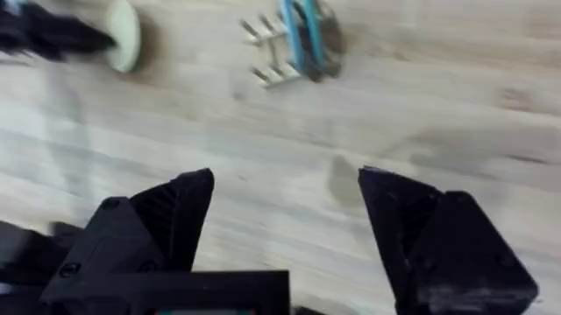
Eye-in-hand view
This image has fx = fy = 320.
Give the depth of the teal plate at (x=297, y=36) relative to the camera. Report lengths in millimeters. ~369 mm
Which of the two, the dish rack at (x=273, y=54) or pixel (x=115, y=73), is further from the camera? pixel (x=115, y=73)
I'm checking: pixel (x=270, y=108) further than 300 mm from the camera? yes
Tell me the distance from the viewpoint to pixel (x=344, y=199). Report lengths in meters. ~0.467 m
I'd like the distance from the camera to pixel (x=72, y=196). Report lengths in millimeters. ~618 mm
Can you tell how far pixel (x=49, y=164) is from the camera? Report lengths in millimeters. ~633 mm
